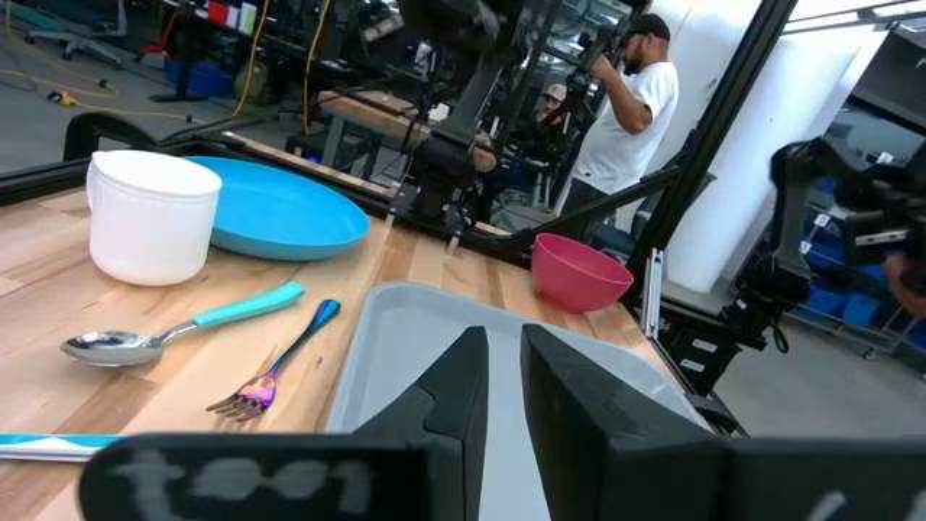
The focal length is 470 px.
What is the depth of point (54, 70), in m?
3.402
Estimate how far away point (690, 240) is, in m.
3.990
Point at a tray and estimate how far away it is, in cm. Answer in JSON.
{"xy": [415, 317], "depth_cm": 49.2}
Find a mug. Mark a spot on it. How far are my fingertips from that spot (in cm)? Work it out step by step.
Where the fingertips would meet: pixel (510, 346), depth ≈ 11.0 cm
Mug: pixel (152, 190), depth ≈ 34.6 cm
Forward = object depth - fingertip depth = 34.6 - 11.0 = 23.6 cm
Right of the fingertips ≈ -24.5 cm
Down from the fingertips ≈ -7.4 cm
Straight-line distance = sqrt(forward^2 + right^2 + down^2) = sqrt(23.6^2 + (-24.5)^2 + (-7.4)^2) = 34.8 cm
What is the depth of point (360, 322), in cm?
41.3
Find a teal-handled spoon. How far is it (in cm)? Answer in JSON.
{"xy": [102, 348], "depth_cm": 28.4}
